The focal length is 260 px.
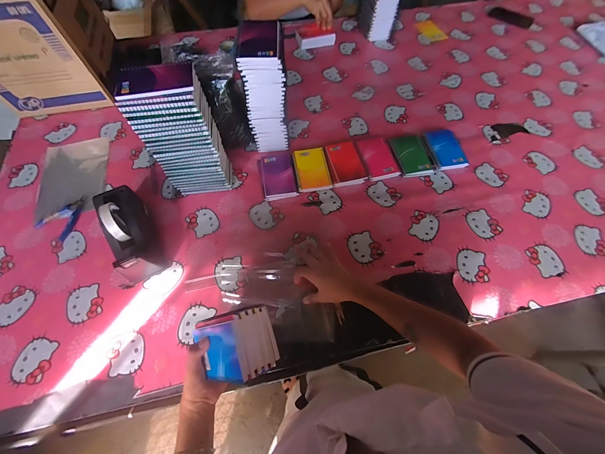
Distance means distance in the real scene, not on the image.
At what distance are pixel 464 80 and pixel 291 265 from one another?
91.2cm

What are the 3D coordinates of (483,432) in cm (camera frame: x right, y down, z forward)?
(13.4, 15.2, 19.0)

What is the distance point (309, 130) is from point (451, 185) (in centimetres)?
44.1

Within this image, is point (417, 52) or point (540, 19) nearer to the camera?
point (417, 52)

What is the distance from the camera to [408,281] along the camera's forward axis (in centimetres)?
59.8

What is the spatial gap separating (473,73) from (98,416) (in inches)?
55.89

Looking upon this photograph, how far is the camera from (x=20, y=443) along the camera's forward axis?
18.43 inches

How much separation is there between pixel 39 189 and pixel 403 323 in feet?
3.181

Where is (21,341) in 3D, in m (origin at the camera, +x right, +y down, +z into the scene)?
(-0.584, 0.238, 0.535)

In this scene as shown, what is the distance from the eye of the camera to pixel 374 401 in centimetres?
27.5

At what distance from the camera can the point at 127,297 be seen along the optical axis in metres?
0.573

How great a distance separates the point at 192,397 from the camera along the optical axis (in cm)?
40.7

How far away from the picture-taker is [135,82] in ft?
1.511

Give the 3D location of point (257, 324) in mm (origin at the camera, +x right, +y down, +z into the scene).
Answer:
(-67, 148, 388)

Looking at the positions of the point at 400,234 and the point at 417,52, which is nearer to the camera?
the point at 400,234

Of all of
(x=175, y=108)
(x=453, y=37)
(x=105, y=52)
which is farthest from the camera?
(x=453, y=37)

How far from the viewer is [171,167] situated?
607 millimetres

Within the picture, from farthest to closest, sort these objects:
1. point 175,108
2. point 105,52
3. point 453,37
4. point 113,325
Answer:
1. point 453,37
2. point 105,52
3. point 113,325
4. point 175,108

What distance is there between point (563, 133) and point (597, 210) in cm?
27.7

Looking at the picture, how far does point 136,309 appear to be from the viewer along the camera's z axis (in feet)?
1.837

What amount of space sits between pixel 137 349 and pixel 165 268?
17.1cm

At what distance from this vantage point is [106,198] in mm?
580

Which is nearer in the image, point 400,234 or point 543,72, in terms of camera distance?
point 400,234
